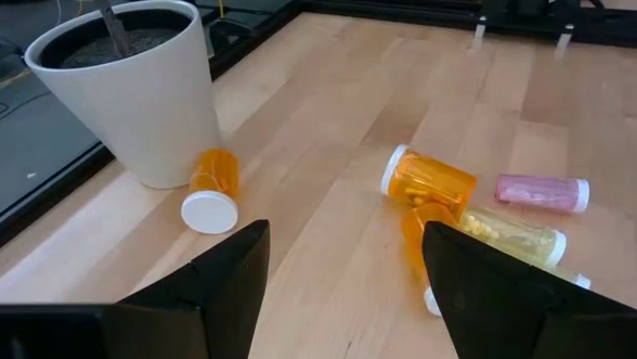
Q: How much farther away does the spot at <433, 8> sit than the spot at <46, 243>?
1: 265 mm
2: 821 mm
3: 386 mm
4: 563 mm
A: 1
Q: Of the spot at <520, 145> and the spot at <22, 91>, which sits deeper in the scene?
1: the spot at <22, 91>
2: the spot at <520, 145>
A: 1
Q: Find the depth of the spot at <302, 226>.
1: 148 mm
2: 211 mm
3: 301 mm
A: 3
